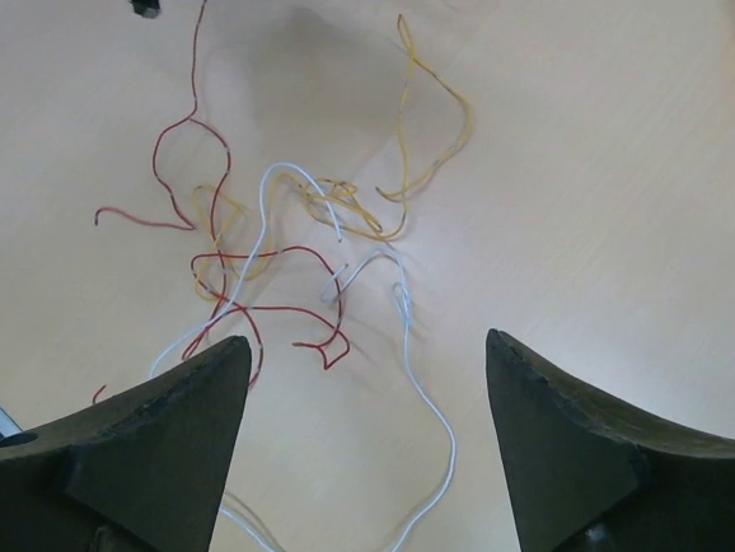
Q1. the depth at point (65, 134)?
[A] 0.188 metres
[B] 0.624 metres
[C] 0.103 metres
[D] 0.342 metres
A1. D

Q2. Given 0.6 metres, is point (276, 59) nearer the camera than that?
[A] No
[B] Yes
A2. B

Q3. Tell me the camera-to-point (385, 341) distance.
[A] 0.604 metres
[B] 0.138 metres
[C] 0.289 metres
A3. C

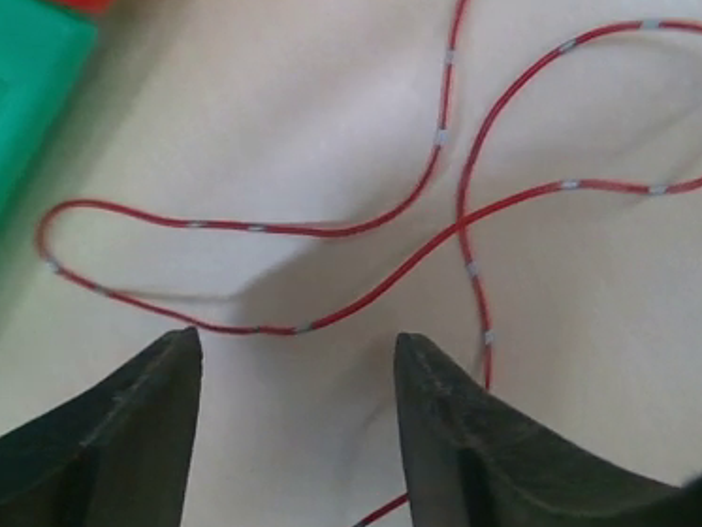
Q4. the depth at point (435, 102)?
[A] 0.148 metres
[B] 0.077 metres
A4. A

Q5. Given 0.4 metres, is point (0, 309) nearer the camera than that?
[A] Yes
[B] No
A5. A

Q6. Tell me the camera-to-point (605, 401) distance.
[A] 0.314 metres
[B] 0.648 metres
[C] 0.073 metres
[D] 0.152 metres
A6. D

